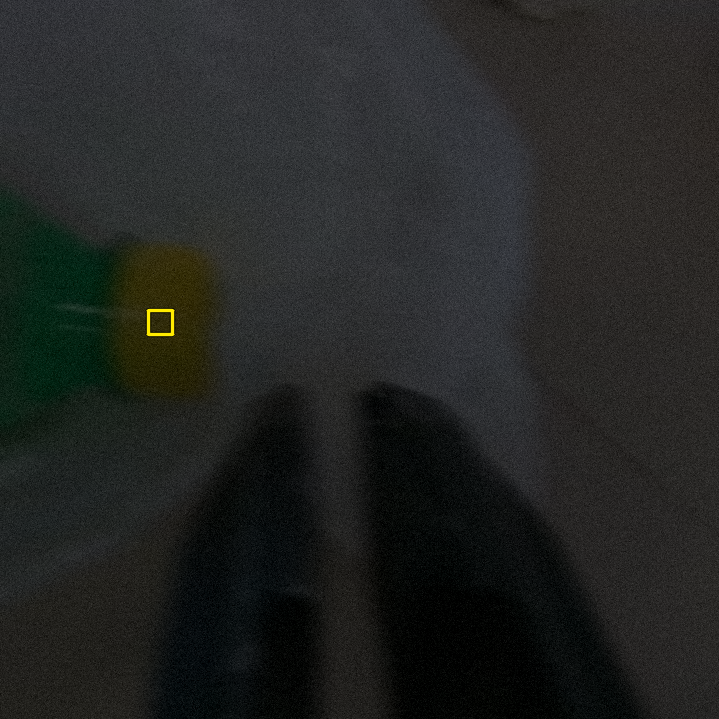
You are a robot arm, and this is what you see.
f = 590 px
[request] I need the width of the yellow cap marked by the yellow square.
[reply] 0.7 inches
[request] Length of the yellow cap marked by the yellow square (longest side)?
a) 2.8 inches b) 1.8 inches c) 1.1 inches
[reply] c)
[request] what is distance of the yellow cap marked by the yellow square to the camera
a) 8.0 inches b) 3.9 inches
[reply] b)
